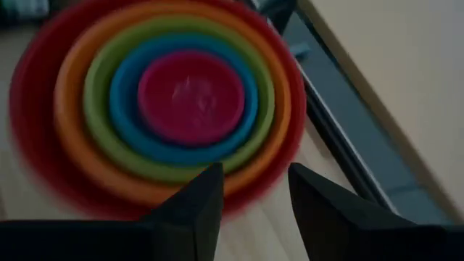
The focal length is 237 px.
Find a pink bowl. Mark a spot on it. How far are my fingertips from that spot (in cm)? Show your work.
Where the fingertips would meet: at (255, 171), depth ≈ 10.9 cm
Pink bowl: at (190, 98), depth ≈ 26.7 cm
Forward = object depth − fingertip depth = 26.7 − 10.9 = 15.8 cm
Right of the fingertips ≈ -5.9 cm
Down from the fingertips ≈ -5.6 cm
Total distance = √(forward² + right² + down²) = √(15.8² + (-5.9)² + (-5.6)²) = 17.8 cm
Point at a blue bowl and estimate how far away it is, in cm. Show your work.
Pixel: (124, 94)
Opposite edges: (109, 99), (257, 99)
Apparent size = 257 − 109 = 148 px
Physical size ≈ 15.2 cm
Depth = focal length × physical size / apparent size = 237 × 15.2 / 148 = 24.3 cm
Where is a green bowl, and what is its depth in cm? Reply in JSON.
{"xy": [96, 94], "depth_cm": 22.5}
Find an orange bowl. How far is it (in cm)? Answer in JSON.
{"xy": [69, 102], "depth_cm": 21.0}
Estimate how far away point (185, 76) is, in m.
0.28
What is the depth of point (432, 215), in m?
0.33
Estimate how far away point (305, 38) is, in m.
0.42
